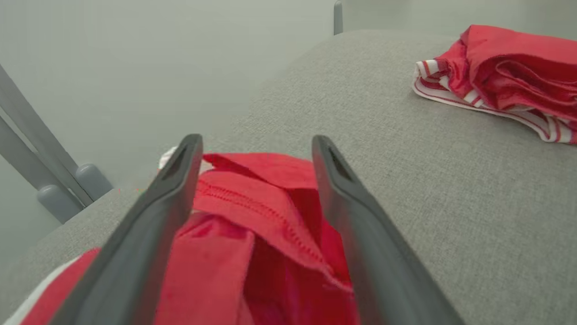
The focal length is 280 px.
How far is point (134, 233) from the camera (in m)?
0.067
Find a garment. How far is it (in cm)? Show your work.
Location: (515, 75)
Edge pixels: (511, 118), (525, 33)
Span in the image = sqrt((525 - 511)**2 + (118 - 33)**2) = 86 px
Physical span ~ 8.0 cm
Distance = focal length * physical span / span in the image = 280 * 8.0 / 86 = 26.0 cm
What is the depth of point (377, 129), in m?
0.291
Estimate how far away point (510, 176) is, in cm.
22.1
